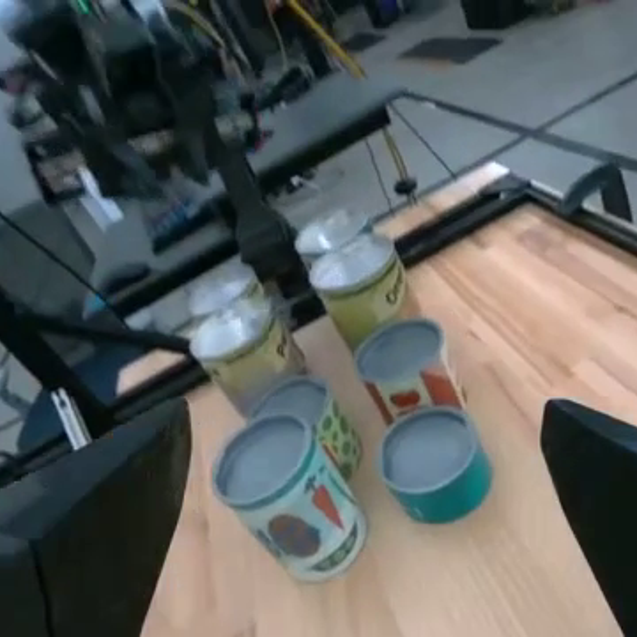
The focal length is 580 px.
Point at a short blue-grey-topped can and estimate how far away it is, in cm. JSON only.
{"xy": [434, 457], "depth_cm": 33.8}
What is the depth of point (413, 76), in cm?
485.9
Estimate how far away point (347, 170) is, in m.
3.633
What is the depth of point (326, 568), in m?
0.325
